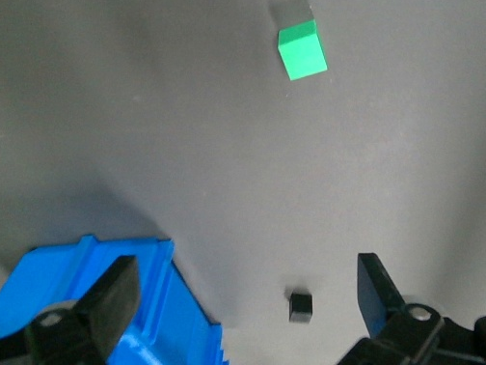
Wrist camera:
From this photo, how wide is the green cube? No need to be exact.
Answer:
35 millimetres
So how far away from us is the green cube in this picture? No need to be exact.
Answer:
327 millimetres
